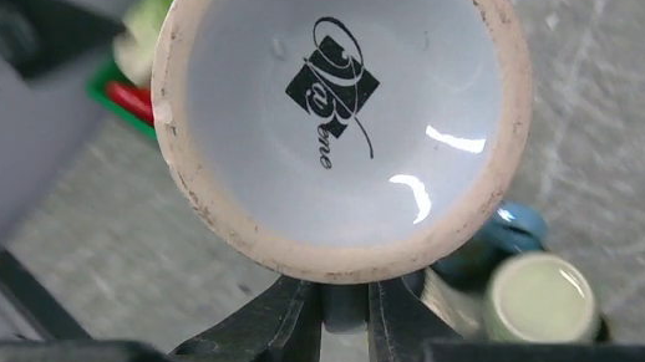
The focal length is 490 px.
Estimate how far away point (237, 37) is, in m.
0.09
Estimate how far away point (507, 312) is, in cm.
37.1
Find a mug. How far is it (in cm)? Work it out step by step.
Location: (341, 75)
Opposite edges: (152, 92), (531, 92)
Size in pixels = 531 - 152 = 379 px
True size ≈ 6.7 cm
Depth = focal length · true size / size in pixels = 490 · 6.7 / 379 = 8.7 cm
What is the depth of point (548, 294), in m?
0.37
